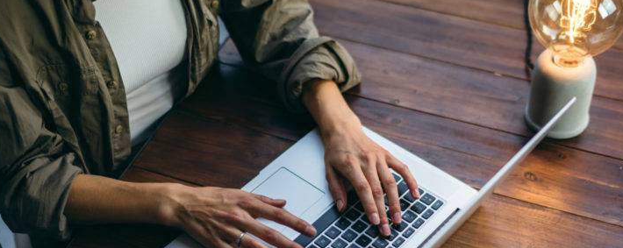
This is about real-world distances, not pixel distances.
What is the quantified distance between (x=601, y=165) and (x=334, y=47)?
1.40 feet

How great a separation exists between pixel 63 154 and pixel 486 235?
1.90ft

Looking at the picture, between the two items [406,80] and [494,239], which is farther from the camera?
[406,80]

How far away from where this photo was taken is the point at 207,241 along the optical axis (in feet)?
3.00

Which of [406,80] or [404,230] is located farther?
[406,80]

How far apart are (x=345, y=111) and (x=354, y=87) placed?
0.11m

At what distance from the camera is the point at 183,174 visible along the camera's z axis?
1040mm

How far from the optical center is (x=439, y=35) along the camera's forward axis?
1.28 meters

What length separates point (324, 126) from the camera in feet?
3.53

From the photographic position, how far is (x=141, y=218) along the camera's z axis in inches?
37.4

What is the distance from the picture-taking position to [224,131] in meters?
1.11

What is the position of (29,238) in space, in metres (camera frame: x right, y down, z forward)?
(-0.45, 0.18, 1.18)

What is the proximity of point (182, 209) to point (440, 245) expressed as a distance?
1.09 feet

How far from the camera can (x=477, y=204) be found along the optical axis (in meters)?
0.95

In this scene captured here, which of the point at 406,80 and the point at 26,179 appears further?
the point at 406,80

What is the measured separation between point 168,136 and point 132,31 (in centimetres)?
16

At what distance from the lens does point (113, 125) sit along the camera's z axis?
1.09 meters

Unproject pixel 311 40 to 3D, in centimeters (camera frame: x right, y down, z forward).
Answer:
(0, -13, 116)

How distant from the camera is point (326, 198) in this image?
0.98 m

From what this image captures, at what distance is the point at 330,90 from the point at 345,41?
0.18m

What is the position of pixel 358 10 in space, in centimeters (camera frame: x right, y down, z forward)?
(9, -21, 134)
